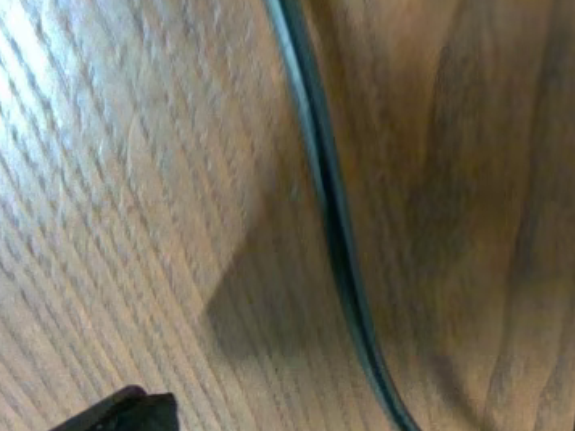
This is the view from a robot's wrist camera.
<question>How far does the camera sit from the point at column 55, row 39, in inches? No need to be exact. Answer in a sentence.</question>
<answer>The point at column 55, row 39 is at a depth of 3 in.</answer>
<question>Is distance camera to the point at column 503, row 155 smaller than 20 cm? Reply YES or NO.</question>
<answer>YES</answer>
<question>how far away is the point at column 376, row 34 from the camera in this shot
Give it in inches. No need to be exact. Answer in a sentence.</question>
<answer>The point at column 376, row 34 lies at roughly 3 in from the camera.</answer>
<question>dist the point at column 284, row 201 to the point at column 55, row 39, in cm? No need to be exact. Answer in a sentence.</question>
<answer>distance from the point at column 284, row 201 to the point at column 55, row 39 is roughly 4 cm</answer>
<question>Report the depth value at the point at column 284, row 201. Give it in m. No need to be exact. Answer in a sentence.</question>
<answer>Measured from the camera, the point at column 284, row 201 is 0.10 m away.</answer>
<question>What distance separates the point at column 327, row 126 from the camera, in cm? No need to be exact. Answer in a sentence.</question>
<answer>The point at column 327, row 126 appears at a camera distance of 9 cm.</answer>
